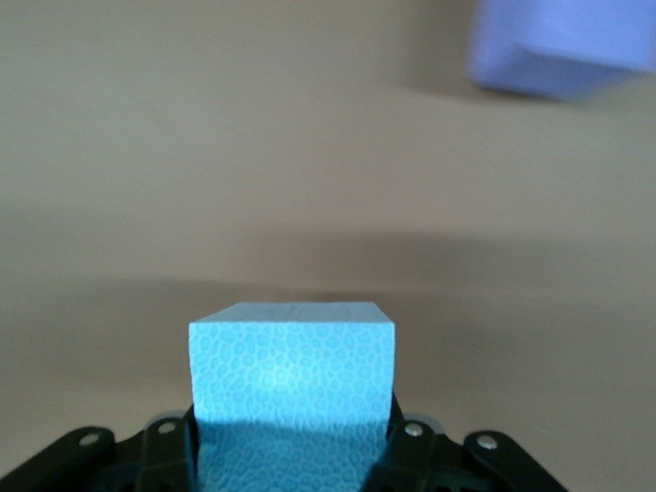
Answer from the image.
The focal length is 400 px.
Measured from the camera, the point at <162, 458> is 9.8 cm away.
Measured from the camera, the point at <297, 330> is 11.9 cm away.
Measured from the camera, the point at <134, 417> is 25.5 cm away.
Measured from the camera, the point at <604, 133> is 23.9 cm away.
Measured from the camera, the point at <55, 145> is 22.6 cm away.
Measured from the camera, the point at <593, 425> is 27.1 cm away.
